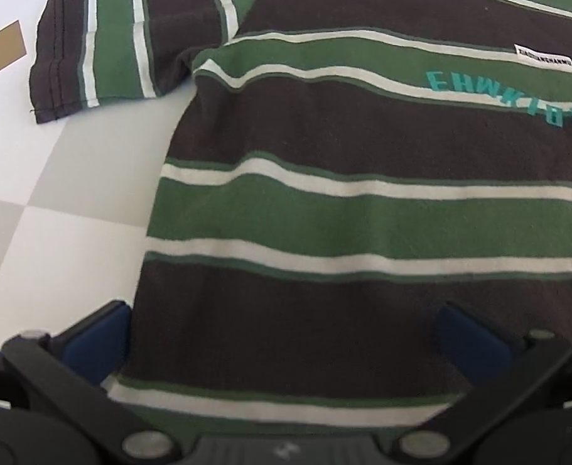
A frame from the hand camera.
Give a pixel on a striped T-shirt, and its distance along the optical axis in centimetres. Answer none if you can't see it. (x=433, y=154), 18.7 centimeters
